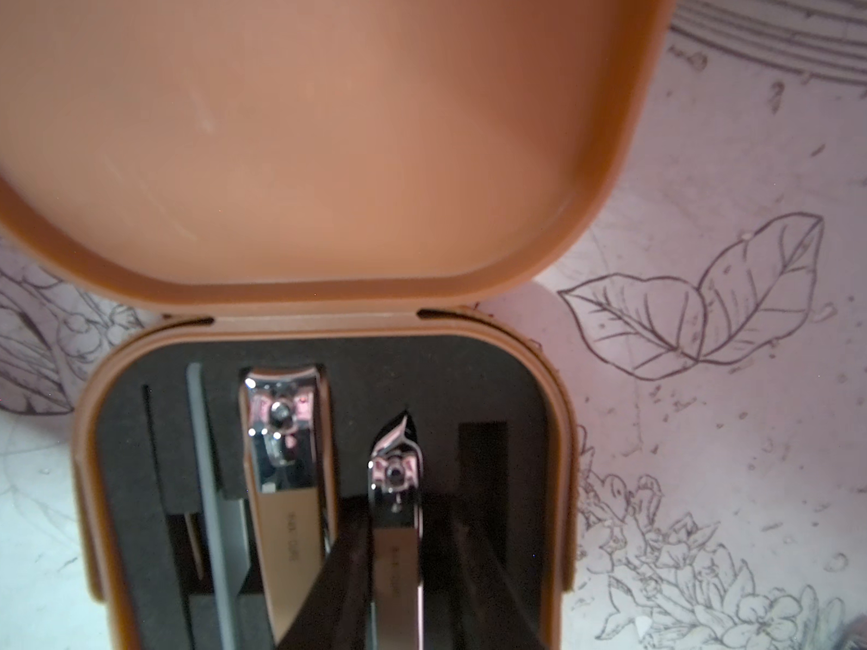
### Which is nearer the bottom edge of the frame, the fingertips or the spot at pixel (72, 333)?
The fingertips.

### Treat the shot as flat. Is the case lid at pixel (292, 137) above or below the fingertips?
Above.

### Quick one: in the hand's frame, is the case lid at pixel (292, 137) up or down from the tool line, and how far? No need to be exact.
9 centimeters up.

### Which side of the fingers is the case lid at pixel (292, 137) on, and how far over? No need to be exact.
2 centimeters to the left.

